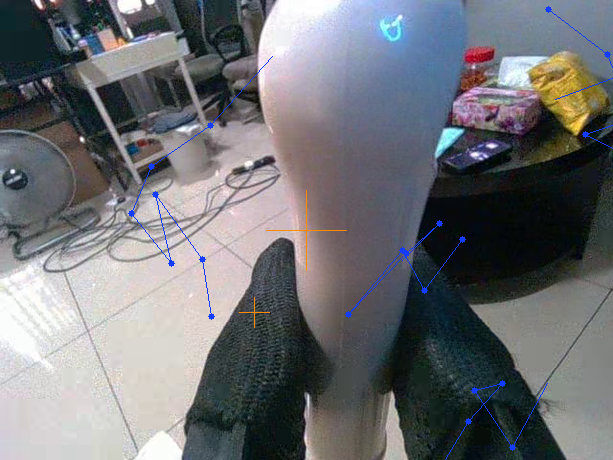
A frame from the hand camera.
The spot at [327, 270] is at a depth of 61 mm.
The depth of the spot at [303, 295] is 67 mm.
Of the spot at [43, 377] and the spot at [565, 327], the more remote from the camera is the spot at [43, 377].
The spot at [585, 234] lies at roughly 1026 mm from the camera.
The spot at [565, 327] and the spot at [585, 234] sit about 270 mm from each other.
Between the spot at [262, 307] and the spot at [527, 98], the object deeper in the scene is the spot at [527, 98].
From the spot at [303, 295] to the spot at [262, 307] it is 7 mm.
